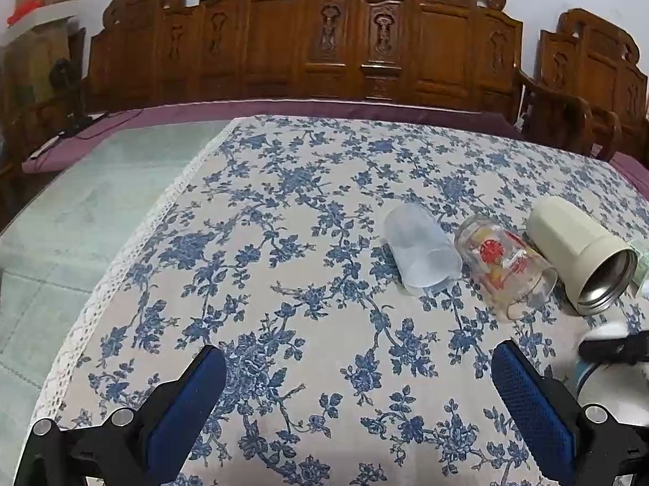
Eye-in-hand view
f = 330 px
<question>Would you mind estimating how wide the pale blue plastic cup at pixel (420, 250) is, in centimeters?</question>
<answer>5.4 centimeters</answer>
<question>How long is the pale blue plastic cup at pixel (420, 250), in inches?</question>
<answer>3.8 inches</answer>
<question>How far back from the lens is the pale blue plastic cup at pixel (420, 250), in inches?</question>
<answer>11.5 inches</answer>
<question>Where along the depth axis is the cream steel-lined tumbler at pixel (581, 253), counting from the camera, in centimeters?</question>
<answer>27.9 centimeters</answer>
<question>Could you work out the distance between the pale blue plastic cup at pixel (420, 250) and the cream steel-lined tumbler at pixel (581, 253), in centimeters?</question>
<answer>17.0 centimeters</answer>
